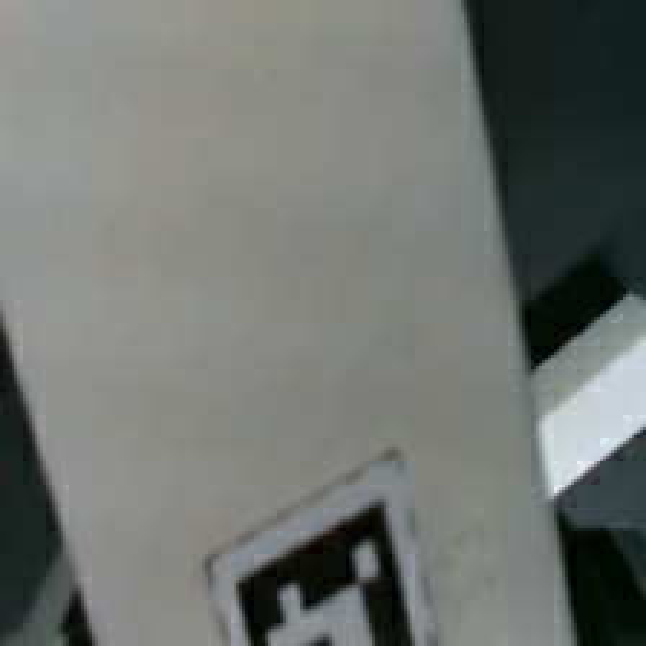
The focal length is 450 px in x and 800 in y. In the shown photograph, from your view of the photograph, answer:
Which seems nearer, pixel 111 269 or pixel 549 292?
pixel 111 269

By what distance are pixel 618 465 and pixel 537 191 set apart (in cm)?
8.9

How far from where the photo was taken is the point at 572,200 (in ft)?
0.694

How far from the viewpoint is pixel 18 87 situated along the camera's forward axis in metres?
0.052

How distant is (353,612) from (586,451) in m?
0.176

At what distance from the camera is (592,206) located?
0.212 metres

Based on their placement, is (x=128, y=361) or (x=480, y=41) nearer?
(x=128, y=361)

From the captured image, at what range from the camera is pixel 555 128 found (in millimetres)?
208

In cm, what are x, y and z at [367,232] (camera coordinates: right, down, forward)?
(0.5, -0.6, 5.2)

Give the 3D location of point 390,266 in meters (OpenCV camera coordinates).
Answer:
(0.007, -0.003, 0.052)

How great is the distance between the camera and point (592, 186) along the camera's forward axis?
210 millimetres

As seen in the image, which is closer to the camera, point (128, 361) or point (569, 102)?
point (128, 361)

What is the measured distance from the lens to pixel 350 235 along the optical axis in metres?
0.052

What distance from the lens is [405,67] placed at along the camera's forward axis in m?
0.050

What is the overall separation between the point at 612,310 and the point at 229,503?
0.215 meters

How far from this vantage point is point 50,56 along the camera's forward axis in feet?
0.169

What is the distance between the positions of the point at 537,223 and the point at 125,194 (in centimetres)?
20.2

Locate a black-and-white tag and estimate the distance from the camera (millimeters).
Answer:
[333,592], 57 millimeters
